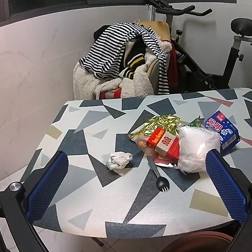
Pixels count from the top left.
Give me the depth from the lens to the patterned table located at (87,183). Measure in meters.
0.367 meters.
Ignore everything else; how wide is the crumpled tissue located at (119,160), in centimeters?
4.4 centimeters.
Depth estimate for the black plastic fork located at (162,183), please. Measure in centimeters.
34.8 centimeters.
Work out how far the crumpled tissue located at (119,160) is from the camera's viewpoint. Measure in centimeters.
38.6 centimeters.
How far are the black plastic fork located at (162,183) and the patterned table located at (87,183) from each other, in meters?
0.180 meters.
